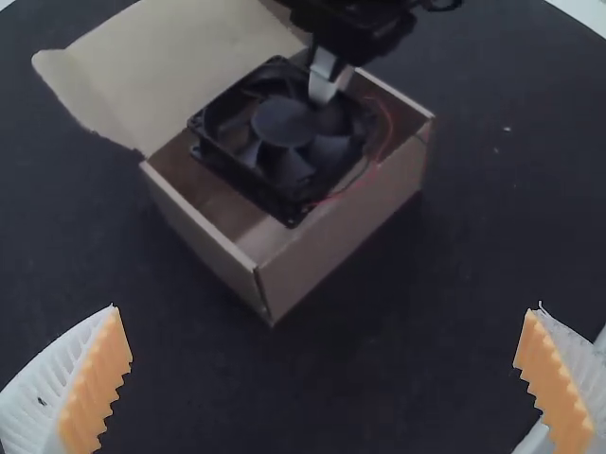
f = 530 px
1. Of the two, the cardboard box seen at (331, 236) and point (9, 187), which one is farther back?
1. the cardboard box seen at (331, 236)
2. point (9, 187)
2
2. Tell me the distance between the camera and point (18, 79).
1. 0.55m
2. 0.83m
1
3. Is point (506, 175) at a shallower depth than point (73, 53)?
1. Yes
2. No
2
4. Tell me the distance between point (580, 236) and the cardboard box seen at (331, 236).
1. 0.23m
2. 0.45m
3. 0.90m
4. 1.79m
1
5. the depth at point (209, 93)?
1. 0.38m
2. 0.19m
1
6. Give me the direct distance from point (506, 175) to point (18, 79).
1. 0.21m
2. 0.60m
3. 0.12m
4. 0.36m
2
